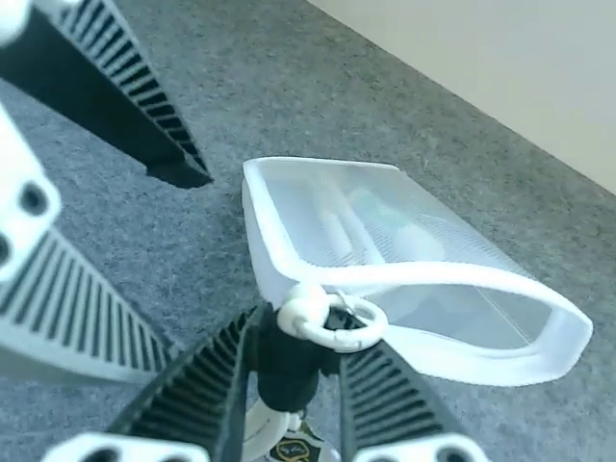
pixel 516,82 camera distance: 43 cm
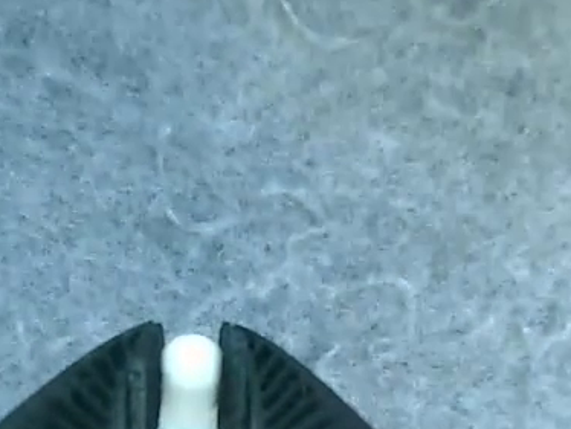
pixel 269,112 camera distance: 17 cm
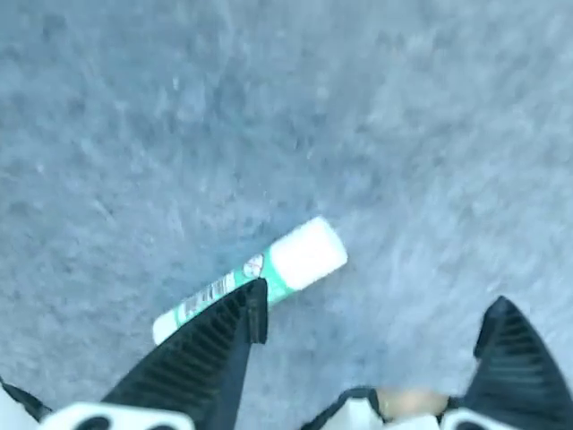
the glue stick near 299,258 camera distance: 14 cm
